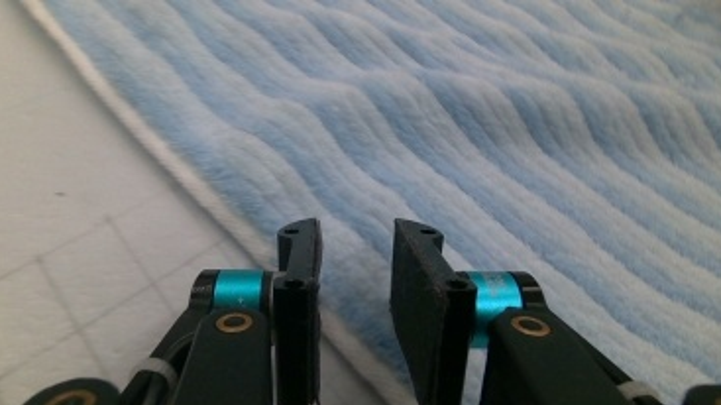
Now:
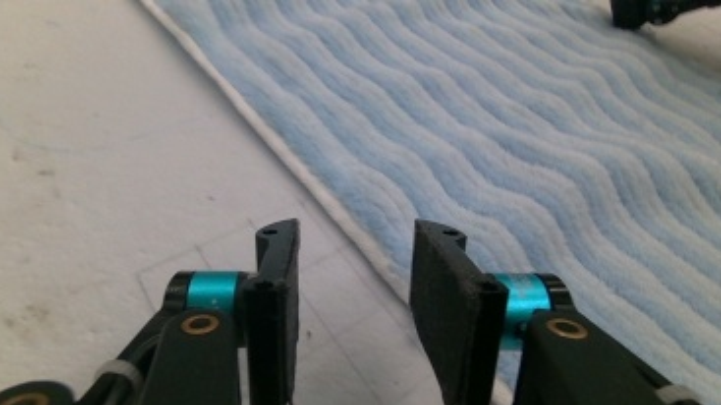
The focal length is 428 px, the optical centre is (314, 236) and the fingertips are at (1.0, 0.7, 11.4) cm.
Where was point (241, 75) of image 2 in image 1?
[94, 34]
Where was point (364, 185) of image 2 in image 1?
[234, 156]
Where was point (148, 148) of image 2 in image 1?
out of view
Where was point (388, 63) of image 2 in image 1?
[278, 5]
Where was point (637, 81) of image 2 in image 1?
[578, 13]
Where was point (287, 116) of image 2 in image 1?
[143, 82]
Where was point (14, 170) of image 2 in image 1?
out of view
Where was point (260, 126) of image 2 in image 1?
[109, 97]
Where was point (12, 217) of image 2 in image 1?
out of view
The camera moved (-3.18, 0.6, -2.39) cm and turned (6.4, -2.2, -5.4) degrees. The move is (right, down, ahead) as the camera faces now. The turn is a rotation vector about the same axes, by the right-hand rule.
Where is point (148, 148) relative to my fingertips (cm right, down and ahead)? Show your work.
In image 1: out of view, so can't triangulate
Estimated depth: about 16.0 cm
Right of the camera = (x - centre x) * depth / focal length = (148 - 314) * 16.0 / 428 = -6.2 cm
Down from the camera = (y - centre y) * depth / focal length = (148 - 236) * 16.0 / 428 = -3.3 cm
Offset = (right, down, depth) - fingertips = (-6.2, -3.3, 16.0) - (1.0, 0.7, 11.4) = (-7.2, -4.0, 4.6) cm
Between the fingers? no
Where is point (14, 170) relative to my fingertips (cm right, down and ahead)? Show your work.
In image 1: out of view, so can't triangulate
Estimated depth: about 14.5 cm
Right of the camera: about -10.3 cm
Down from the camera: about -2.3 cm
Offset = (right, down, depth) - fingertips = (-10.3, -2.3, 14.5) - (1.0, 0.7, 11.4) = (-11.3, -3.0, 3.1) cm
Between the fingers? no
